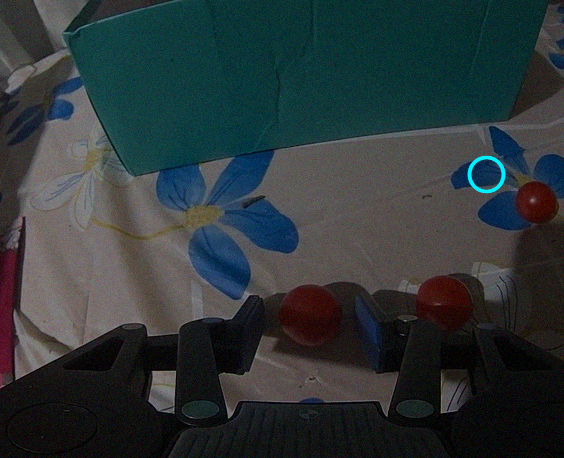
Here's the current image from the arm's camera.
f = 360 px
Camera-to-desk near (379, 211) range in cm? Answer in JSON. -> {"answer_cm": 19.7}
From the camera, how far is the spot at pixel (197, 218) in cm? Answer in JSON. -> {"answer_cm": 20.5}
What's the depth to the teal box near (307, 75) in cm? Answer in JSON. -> {"answer_cm": 18.4}
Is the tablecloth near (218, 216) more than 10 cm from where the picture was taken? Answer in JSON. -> {"answer": true}
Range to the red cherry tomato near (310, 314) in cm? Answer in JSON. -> {"answer_cm": 13.6}
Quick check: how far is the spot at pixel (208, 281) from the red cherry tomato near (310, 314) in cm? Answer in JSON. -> {"answer_cm": 6.7}
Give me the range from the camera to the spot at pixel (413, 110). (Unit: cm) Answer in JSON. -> {"answer_cm": 21.5}
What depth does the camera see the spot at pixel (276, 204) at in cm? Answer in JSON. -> {"answer_cm": 20.6}
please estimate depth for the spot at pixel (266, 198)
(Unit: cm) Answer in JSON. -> {"answer_cm": 20.8}
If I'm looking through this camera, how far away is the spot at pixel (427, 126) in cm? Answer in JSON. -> {"answer_cm": 22.9}
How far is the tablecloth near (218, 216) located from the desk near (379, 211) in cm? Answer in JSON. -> {"answer_cm": 9.0}
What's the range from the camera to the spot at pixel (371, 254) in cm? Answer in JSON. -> {"answer_cm": 18.3}
